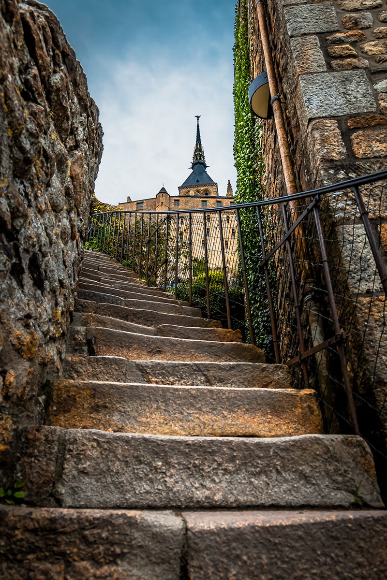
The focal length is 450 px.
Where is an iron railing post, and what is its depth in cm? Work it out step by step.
Position in the image: (336, 324)
Endpoints: (315, 205), (357, 433)
Size in pixels = √((357 - 315)² + (433 - 205)²) = 232 px
Physical size ≈ 89.6 cm
Distance from the camera = focal length · physical size / size in pixels = 450 · 89.6 / 232 = 173.8 cm
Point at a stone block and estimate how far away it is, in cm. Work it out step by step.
Position in the image: (183, 409)
Endpoints: (50, 405), (320, 414)
Size in pixels = √((320 - 50)² + (414 - 405)²) = 270 px
Physical size ≈ 104.3 cm
Distance from the camera = focal length · physical size / size in pixels = 450 · 104.3 / 270 = 173.8 cm
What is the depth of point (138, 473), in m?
1.409
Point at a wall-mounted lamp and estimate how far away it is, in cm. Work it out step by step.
Position in the image: (260, 96)
Endpoints: (259, 74), (261, 118)
Size in pixels = √((261 - 259)² + (118 - 74)²) = 44 px
Physical size ≈ 30.5 cm
Distance from the camera = focal length · physical size / size in pixels = 450 · 30.5 / 44 = 311.9 cm
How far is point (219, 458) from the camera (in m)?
1.474
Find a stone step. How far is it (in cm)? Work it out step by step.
Position in the image: (196, 472)
Endpoints: (22, 466), (373, 475)
Size in pixels = √((373 - 22)² + (475 - 466)²) = 351 px
Physical size ≈ 113.1 cm
Distance from the camera = focal length · physical size / size in pixels = 450 · 113.1 / 351 = 145.0 cm
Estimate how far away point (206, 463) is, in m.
1.459
